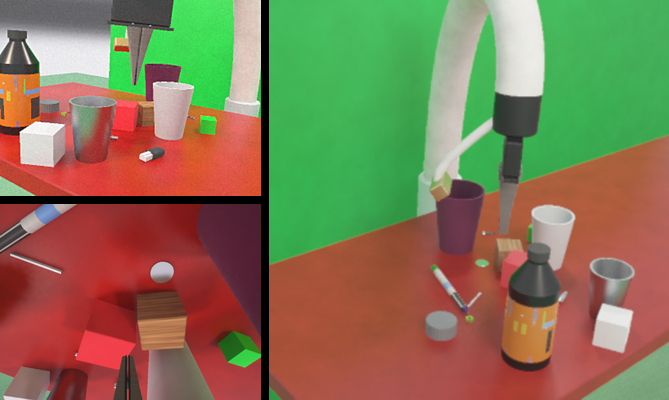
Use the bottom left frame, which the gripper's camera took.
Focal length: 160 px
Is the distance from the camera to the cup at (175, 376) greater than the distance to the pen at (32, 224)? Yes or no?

Yes

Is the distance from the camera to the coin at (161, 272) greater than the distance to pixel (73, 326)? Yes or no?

No

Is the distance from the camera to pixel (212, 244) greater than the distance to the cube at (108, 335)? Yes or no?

No

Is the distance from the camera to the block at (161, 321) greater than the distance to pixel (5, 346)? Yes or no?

No

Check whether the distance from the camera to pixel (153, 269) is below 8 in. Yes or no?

Yes

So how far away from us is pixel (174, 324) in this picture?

Approx. 13.6 cm

